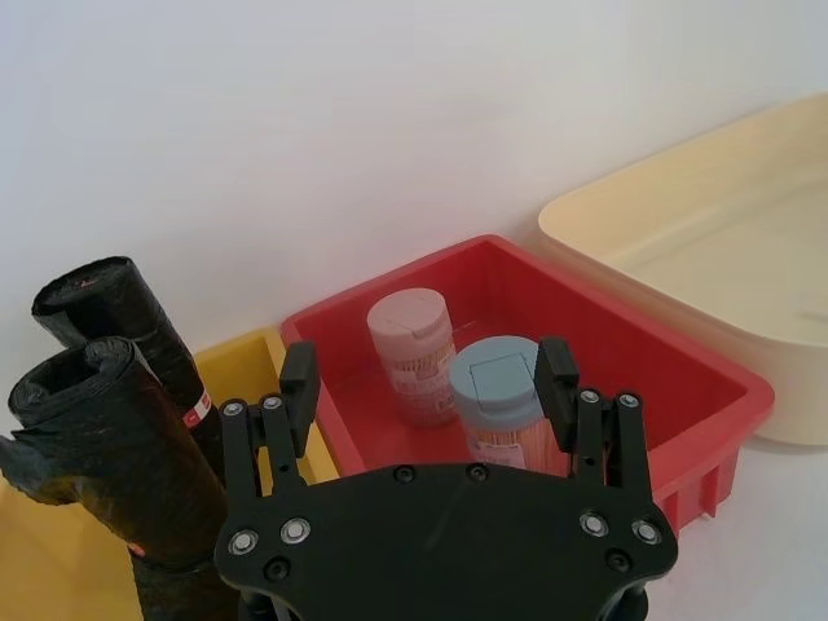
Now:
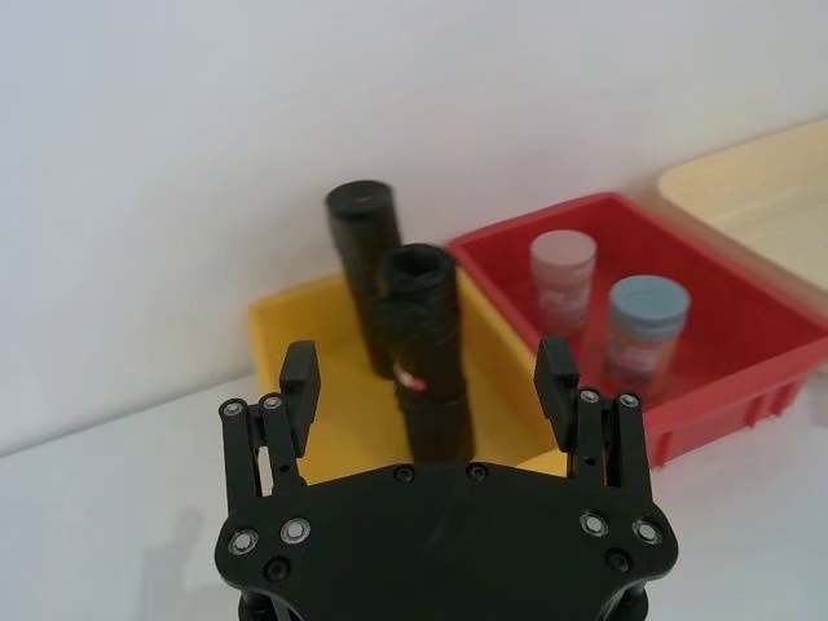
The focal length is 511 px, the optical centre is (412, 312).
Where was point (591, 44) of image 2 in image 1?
[411, 63]
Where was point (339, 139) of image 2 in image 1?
[75, 207]
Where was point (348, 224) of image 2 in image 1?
[47, 318]
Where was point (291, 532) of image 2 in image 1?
on the gripper
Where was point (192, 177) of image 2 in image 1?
out of view
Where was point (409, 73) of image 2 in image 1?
[157, 114]
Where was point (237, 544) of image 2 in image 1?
on the gripper
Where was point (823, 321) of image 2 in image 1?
[740, 373]
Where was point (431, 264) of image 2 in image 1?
[99, 369]
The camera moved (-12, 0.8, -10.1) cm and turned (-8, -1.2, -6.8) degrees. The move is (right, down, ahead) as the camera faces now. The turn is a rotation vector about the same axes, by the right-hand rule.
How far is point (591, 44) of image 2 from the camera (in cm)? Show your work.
Same point in image 1: (411, 63)
Lens distortion: small
Without the rotation = (411, 63) rotated by (8, 1.2, 6.8) degrees = (459, -30)
Parallax in x = 459 - 591 = -132 px
Pixels from centre = 459 - 412 = 47 px
Depth = (focal length * move right - pixels from centre * move ahead) / parallax = (511 * (-12) - 47 * (-10.1)) / (-132) = (-6132 - (-474.7)) / (-132) = -5657.3 / (-132) = 42.9 cm
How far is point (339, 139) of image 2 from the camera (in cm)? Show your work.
Same point in image 1: (75, 207)
Lens distortion: small
Without the rotation = (75, 207) rotated by (8, 1.2, 6.8) degrees = (95, 91)
Parallax in x = 95 - 339 = -244 px
Pixels from centre = 95 - 412 = -317 px
Depth = (focal length * move right - pixels from centre * move ahead) / parallax = (511 * (-12) - (-317) * (-10.1)) / (-244) = (-6132 - 3201.7) / (-244) = -9333.7 / (-244) = 38.3 cm
